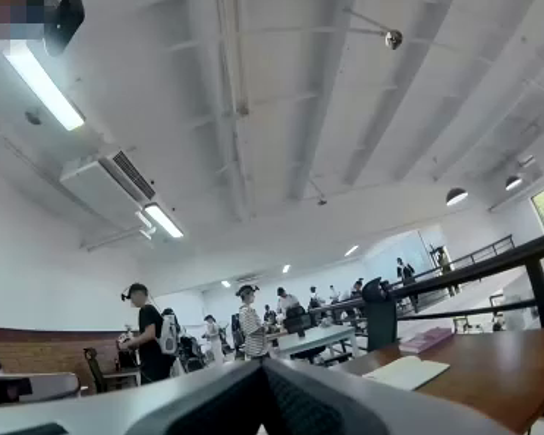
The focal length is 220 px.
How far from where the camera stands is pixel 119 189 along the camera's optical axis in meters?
2.227

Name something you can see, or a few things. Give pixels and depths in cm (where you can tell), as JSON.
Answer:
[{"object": "notebook", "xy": [411, 372], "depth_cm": 60.2}, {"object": "table", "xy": [499, 378]}]

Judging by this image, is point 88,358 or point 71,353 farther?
point 71,353

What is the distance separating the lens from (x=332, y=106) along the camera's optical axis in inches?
117.51

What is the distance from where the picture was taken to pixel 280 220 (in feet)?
16.999

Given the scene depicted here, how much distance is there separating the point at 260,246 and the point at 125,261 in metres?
2.993

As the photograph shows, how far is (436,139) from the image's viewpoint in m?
4.078

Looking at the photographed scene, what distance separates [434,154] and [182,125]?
212.89 inches

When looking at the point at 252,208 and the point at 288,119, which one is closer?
the point at 288,119

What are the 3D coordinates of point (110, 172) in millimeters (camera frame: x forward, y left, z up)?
(2027, 1691, 533)

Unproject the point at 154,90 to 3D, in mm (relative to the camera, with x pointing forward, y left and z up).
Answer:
(2103, 1236, 1423)

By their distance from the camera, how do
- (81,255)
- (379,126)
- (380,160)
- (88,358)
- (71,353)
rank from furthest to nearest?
1. (380,160)
2. (379,126)
3. (81,255)
4. (71,353)
5. (88,358)

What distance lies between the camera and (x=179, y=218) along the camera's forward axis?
4349 mm

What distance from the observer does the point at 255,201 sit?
4.917 metres

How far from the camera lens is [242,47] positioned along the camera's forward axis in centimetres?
202.3

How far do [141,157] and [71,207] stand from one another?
4.602 ft

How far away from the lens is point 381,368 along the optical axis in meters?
0.753

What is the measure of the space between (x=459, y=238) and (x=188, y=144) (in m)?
6.737
